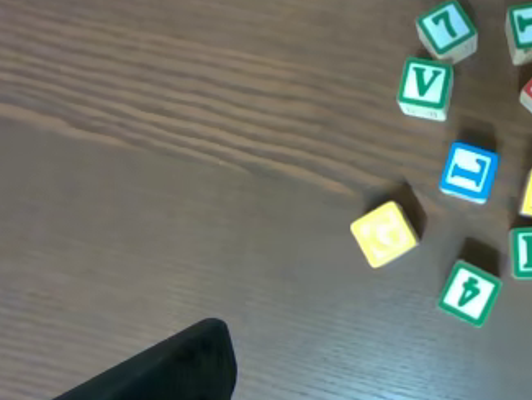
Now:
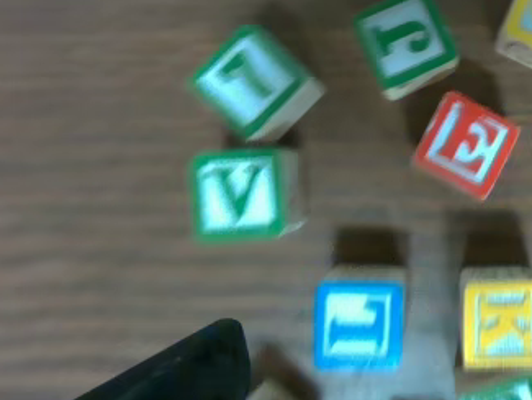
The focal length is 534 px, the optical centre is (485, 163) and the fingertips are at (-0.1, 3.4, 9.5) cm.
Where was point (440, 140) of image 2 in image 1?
out of view
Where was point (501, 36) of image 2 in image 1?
out of view
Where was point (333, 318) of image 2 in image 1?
[456, 162]
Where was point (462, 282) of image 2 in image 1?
[530, 171]
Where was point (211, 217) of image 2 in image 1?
[408, 90]
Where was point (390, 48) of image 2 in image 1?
[525, 28]
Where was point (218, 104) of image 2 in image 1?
[428, 34]
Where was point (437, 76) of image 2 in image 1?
out of view
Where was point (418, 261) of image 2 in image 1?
[505, 159]
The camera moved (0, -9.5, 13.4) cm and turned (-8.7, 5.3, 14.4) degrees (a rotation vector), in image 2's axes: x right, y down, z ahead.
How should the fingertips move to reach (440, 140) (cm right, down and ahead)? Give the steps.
In image 1: out of view, so can't triangulate
Estimated depth ≈ 19.0 cm
Right of the camera = (x − centre x) × depth / focal length = (440 − 485) × 19.0 / 534 = -1.6 cm
Down from the camera = (y − centre y) × depth / focal length = (140 − 163) × 19.0 / 534 = -0.8 cm
Offset = (right, down, depth) − fingertips = (-1.6, -0.8, 19.0) − (-0.1, 3.4, 9.5) = (-1.5, -4.2, 9.5) cm
Between the fingers? no
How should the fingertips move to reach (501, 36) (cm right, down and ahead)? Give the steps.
In image 1: out of view, so can't triangulate
Estimated depth ≈ 20.5 cm
Right of the camera = (x − centre x) × depth / focal length = (501 − 485) × 20.5 / 534 = 0.6 cm
Down from the camera = (y − centre y) × depth / focal length = (36 − 163) × 20.5 / 534 = -4.9 cm
Offset = (right, down, depth) − fingertips = (0.6, -4.9, 20.5) − (-0.1, 3.4, 9.5) = (0.7, -8.3, 11.0) cm
Between the fingers? no
